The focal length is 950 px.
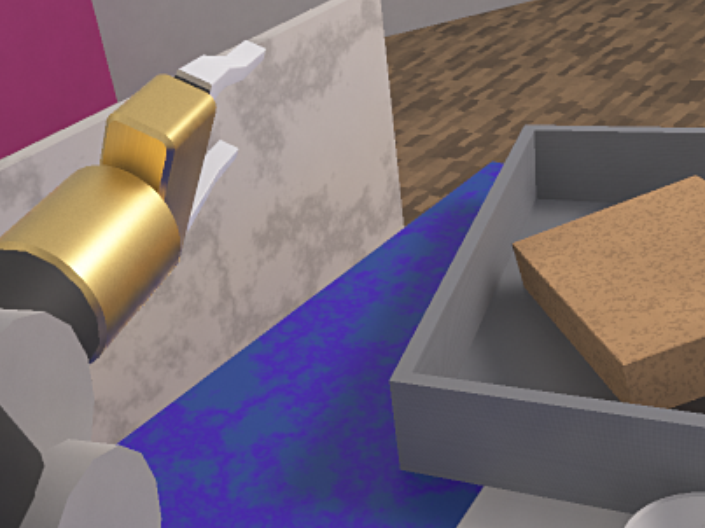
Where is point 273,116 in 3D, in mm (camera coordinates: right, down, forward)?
(-79, -148, 948)

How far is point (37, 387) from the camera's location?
34.3cm

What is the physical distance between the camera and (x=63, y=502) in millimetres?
323

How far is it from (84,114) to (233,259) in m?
1.88

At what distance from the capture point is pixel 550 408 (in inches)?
22.50

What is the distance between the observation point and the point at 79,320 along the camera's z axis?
387 mm

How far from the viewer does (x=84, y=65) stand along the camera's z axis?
2620mm

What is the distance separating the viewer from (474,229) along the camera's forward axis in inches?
29.84

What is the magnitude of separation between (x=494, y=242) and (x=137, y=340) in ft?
1.11

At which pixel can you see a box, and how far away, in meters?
[693,294], 0.643 meters

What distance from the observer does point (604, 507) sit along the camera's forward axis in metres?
0.60

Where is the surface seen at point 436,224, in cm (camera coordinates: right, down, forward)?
(8.0, -3.8, 93.0)

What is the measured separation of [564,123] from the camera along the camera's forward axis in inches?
101.89
